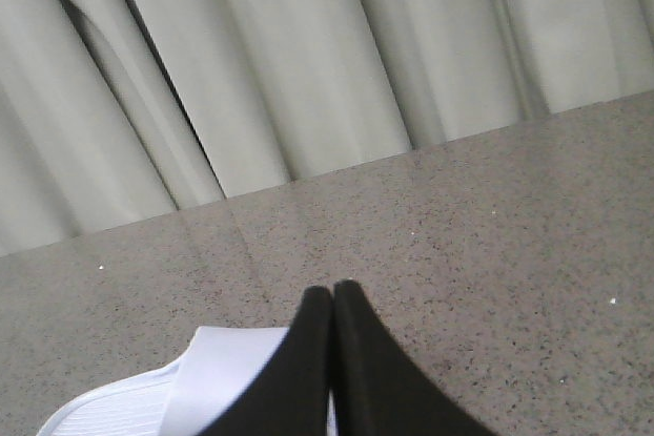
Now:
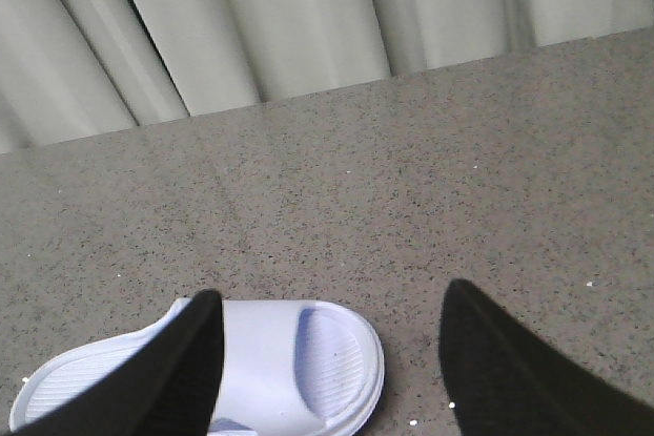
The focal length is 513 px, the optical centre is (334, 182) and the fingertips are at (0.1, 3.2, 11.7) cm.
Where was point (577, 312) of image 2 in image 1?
[602, 327]
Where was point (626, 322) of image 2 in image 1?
[653, 331]
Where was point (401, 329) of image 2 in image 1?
[421, 356]
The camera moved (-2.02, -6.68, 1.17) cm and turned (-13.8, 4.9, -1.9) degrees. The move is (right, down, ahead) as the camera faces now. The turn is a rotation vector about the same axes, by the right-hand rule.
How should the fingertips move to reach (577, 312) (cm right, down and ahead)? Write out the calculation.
In image 1: (602, 327)
Lens distortion: small
With the camera's turn undone = (602, 327) rotated by (13.8, -4.9, 1.9) degrees = (537, 204)
Disparity in y = 204 − 312 = -108 px
Pixels from centre = 204 − 182 = 22 px
Depth = (focal length × move down − pixels from centre × move ahead) / disparity = (513 × (-6.68) − 22 × 1.17) / (-108) = (-3426.84 − 25.74) / (-108) = -3452.58 / (-108) = 32.0 cm
Right of the camera ≈ 15.0 cm
Down from the camera ≈ 8.0 cm
Offset = (right, down, depth) − fingertips = (15.0, 8.0, 32.0) − (0.1, 3.2, 11.7) = (14.9, 4.8, 20.3) cm
Is that point where the fingertips would close? no
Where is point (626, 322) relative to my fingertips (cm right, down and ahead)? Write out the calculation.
In image 1: (653, 331)
Lens distortion: small
With the camera's turn undone = (653, 331) rotated by (13.8, -4.9, 1.9) degrees = (581, 208)
Disparity in y = 208 − 322 = -114 px
Pixels from centre = 208 − 182 = 26 px
Depth = (focal length × move down − pixels from centre × move ahead) / disparity = (513 × (-6.68) − 26 × 1.17) / (-114) = (-3426.84 − 30.42) / (-114) = -3457.26 / (-114) = 30.3 cm
Right of the camera ≈ 17.0 cm
Down from the camera ≈ 8.2 cm
Offset = (right, down, depth) − fingertips = (17.0, 8.2, 30.3) − (0.1, 3.2, 11.7) = (16.9, 5.0, 18.6) cm
Is that point where the fingertips would close? no
